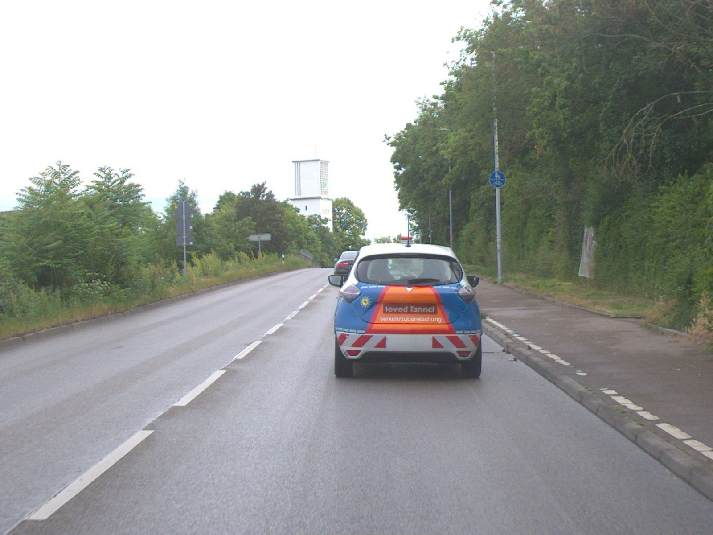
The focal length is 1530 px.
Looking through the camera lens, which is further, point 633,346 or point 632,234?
point 632,234

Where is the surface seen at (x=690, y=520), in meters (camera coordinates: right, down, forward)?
(1.89, 1.41, 8.61)

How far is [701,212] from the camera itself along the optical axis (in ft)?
101

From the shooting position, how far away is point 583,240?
47.0m

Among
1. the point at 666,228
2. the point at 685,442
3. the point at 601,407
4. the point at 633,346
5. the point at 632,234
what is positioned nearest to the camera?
the point at 685,442

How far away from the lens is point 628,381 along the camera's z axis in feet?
52.8

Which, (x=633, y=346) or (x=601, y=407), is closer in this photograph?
(x=601, y=407)

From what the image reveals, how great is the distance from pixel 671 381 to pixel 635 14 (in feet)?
64.6

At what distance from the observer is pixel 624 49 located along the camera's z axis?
35.5 meters

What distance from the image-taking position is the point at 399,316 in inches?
655

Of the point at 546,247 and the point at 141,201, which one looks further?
the point at 546,247

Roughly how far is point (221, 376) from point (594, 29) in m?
19.3

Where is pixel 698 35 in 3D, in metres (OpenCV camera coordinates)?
(6.94, -4.68, 30.99)

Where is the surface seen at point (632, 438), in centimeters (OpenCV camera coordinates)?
(219, 136, 1215)

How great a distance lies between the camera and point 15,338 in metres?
23.6

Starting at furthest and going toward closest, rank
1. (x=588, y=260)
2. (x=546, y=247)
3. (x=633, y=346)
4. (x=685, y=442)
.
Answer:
(x=546, y=247) > (x=588, y=260) > (x=633, y=346) > (x=685, y=442)

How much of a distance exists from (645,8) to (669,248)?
5444 mm

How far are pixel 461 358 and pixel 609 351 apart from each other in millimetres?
4487

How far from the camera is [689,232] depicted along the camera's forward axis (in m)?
30.6

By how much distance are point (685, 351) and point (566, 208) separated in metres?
38.4

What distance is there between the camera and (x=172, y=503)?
353 inches

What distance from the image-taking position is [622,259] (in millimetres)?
40122

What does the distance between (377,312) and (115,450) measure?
5.90 meters
